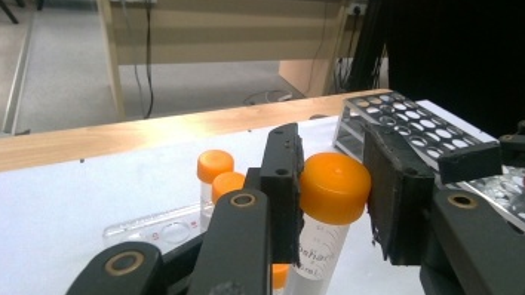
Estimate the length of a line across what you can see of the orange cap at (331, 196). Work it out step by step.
True span ≈ 2.2 cm
Edges: (324, 221), (343, 155)
Apparent span = sqrt((343 - 324)^2 + (221 - 155)^2) = 69 px
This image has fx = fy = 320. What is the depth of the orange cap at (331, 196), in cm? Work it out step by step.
Depth = focal length * true span / apparent span = 320 * 2.2 / 69 = 10.2 cm
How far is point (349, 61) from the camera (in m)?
1.919
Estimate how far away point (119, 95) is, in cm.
149.5
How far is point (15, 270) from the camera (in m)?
0.235
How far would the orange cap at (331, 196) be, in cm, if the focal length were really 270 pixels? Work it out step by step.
Depth = focal length * true span / apparent span = 270 * 2.2 / 69 = 8.6 cm
